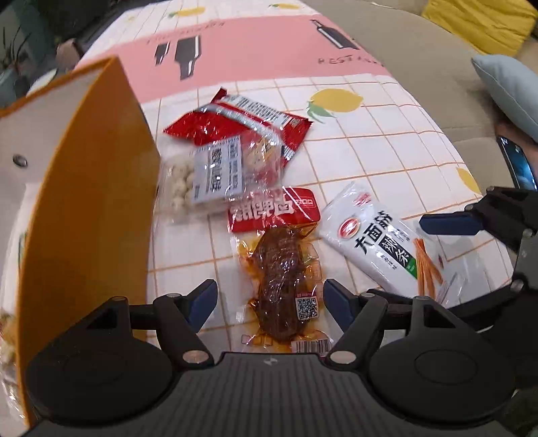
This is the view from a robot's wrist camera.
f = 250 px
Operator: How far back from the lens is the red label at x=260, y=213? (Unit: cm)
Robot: 17.7 cm
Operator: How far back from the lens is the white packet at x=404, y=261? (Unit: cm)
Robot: 16.8 cm
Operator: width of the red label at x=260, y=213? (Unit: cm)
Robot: 2.5 cm
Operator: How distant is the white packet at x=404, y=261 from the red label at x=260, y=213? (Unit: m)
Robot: 0.114 m
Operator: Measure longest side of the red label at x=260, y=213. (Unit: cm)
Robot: 6.5 cm
